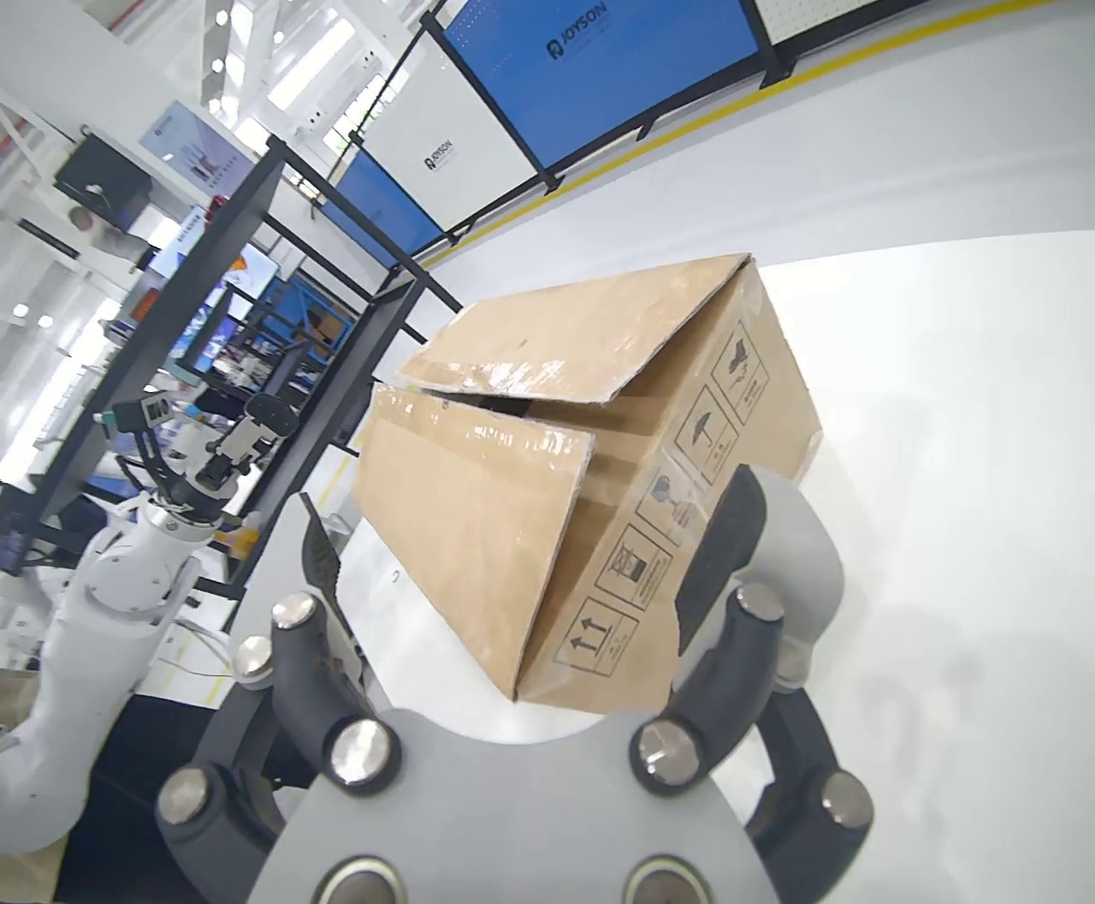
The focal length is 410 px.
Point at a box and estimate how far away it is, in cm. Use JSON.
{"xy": [553, 532], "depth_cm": 18.3}
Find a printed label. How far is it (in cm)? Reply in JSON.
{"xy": [599, 635], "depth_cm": 20.2}
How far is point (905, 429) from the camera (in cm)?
26.3
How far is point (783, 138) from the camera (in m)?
1.50
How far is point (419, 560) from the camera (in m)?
0.27
